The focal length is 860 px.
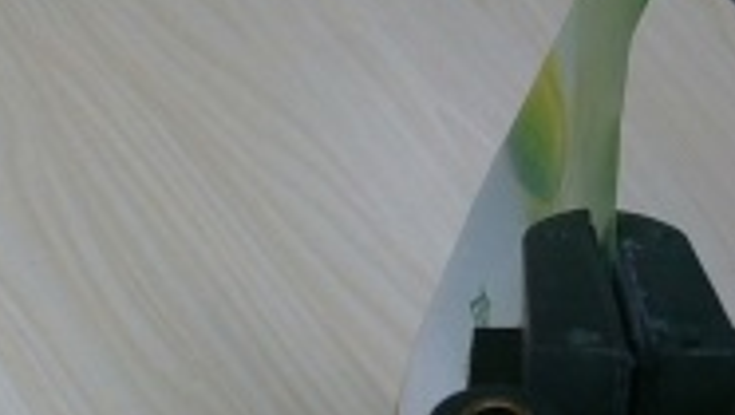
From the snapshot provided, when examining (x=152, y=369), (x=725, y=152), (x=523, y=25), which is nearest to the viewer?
(x=152, y=369)

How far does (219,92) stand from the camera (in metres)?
0.433

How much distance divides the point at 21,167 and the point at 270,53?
0.405ft

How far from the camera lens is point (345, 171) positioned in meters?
0.415

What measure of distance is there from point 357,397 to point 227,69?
173 mm

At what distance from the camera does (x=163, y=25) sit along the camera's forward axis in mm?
447

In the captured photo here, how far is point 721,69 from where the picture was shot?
1.408 ft

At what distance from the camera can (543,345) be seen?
76 mm

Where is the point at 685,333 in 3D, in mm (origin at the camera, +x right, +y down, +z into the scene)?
(29, 12, 76)

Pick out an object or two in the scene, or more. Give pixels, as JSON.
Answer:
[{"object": "pouch", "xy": [574, 128]}]

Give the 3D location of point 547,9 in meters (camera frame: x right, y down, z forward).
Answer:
(0.095, -0.104, 0.445)

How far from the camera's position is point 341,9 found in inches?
17.65

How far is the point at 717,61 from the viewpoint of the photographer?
0.431m

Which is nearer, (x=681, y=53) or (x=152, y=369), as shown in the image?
(x=152, y=369)

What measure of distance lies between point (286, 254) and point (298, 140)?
0.058 metres

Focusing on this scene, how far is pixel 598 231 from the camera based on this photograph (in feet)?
0.357

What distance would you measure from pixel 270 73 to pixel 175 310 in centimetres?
12.4

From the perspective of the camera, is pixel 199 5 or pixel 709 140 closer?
pixel 709 140
